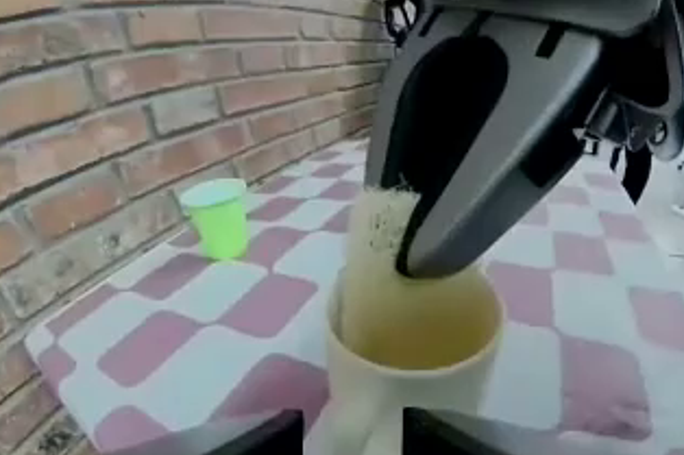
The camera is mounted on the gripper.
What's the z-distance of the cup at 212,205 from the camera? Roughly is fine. 32 cm
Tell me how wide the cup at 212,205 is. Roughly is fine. 6 cm
